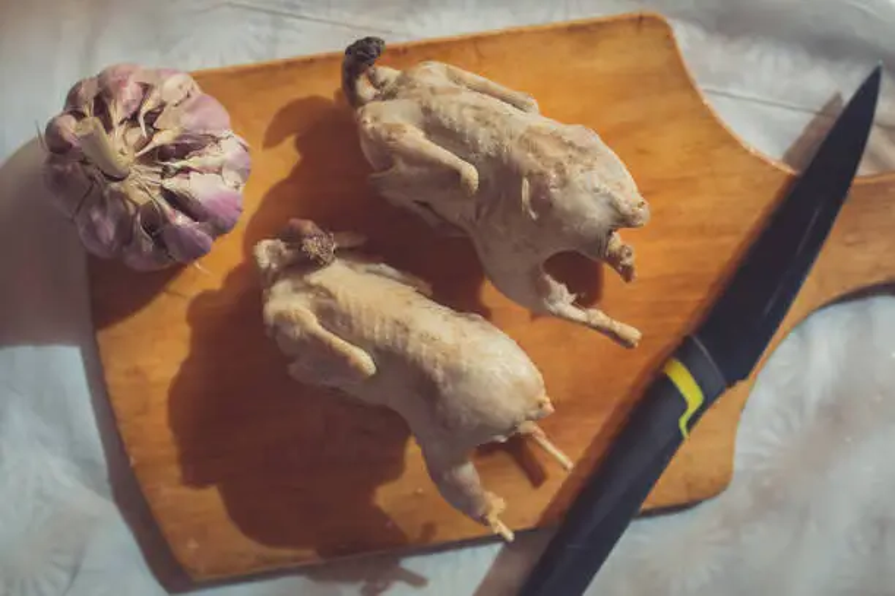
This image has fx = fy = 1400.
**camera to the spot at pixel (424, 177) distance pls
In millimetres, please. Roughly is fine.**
The camera is 463 millimetres from the spot at pixel (424, 177).

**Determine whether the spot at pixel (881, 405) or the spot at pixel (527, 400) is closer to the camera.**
The spot at pixel (527, 400) is in front.

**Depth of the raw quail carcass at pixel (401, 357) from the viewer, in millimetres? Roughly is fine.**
Approximately 452 millimetres.

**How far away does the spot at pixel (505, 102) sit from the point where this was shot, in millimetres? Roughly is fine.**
Roughly 472 millimetres.

